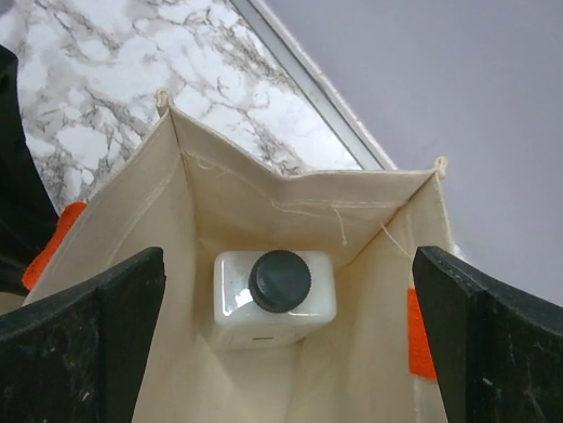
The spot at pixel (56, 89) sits 18.5 inches from the camera.
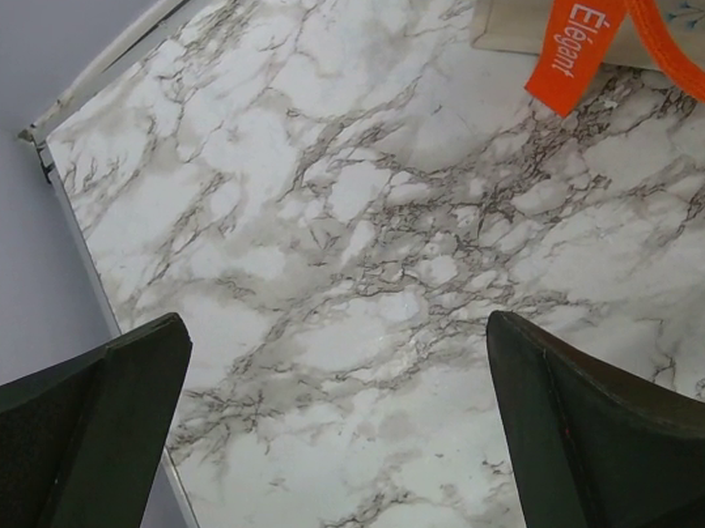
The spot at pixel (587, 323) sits 14.1 inches from the camera.
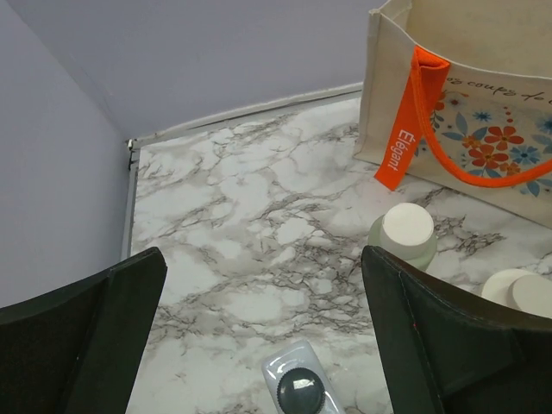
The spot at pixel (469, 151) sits 18.3 inches from the camera.
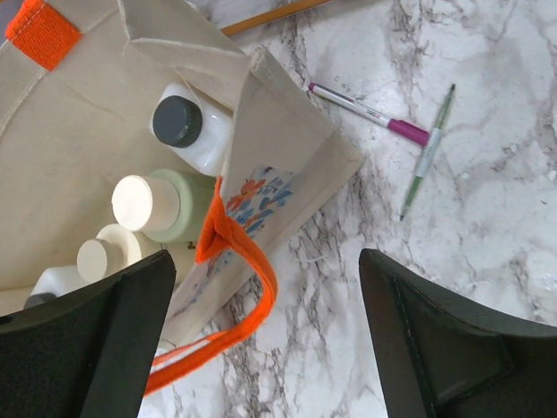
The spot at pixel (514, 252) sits 12.2 inches from the camera.
